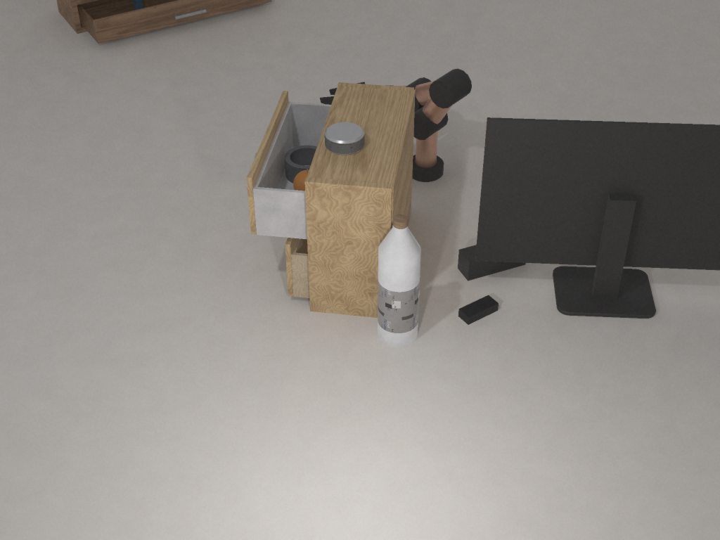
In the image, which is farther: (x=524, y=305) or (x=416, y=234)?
(x=416, y=234)

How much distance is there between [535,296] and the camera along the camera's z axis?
2.415m

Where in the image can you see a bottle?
(399, 285)

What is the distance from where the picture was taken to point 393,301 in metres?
2.203

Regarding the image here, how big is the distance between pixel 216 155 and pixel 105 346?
0.782 metres

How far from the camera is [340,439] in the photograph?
207.3 cm

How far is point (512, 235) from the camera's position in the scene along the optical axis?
7.653 feet

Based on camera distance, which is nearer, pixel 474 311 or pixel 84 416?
pixel 84 416

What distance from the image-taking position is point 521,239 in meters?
2.337

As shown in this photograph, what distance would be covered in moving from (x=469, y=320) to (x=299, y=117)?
0.642m

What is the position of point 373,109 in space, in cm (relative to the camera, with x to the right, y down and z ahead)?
(2.9, -36.3, 238.6)

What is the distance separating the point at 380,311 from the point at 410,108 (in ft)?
1.578

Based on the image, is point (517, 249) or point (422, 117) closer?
point (517, 249)

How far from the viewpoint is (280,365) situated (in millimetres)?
2239

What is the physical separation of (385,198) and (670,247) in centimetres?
66.2

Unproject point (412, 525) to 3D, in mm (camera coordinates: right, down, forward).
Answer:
(95, 463, 1911)

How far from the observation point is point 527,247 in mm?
2351

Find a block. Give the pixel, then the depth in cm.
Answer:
(478, 309), 234.5 cm

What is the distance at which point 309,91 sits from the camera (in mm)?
3162
